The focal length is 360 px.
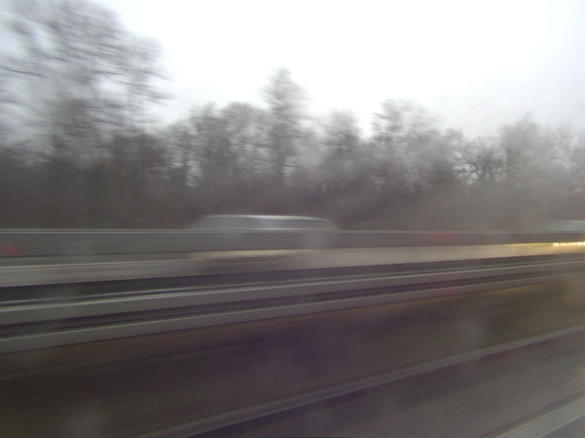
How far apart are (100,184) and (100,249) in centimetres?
3439

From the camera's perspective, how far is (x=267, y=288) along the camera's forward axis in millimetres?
3518

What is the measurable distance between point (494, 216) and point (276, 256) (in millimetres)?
51423

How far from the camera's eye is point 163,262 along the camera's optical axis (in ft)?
10.9

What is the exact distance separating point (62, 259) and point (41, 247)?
0.17m

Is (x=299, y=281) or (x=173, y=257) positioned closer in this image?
(x=173, y=257)

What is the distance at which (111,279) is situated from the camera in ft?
11.7

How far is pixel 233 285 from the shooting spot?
385 centimetres

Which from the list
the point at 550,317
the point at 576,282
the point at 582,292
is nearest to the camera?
the point at 550,317

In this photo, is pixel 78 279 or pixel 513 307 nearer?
pixel 78 279

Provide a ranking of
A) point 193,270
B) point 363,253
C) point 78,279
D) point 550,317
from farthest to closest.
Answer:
point 550,317, point 363,253, point 193,270, point 78,279

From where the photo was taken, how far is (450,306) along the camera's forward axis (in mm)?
5197

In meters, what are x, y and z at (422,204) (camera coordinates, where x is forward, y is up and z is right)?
(43.50, 1.74, 16.08)

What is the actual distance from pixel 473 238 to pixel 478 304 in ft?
4.10

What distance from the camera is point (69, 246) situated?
292 centimetres

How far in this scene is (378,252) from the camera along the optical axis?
4.57 metres

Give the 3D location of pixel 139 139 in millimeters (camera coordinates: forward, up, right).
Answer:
(39235, 8102, -16118)

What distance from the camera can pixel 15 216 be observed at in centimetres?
288

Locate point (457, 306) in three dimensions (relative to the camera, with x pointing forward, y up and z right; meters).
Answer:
(5.63, -1.35, 2.66)

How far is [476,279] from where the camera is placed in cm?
499

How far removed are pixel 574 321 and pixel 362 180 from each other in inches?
1453

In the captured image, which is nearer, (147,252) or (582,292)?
(147,252)

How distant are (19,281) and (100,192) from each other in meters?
34.1
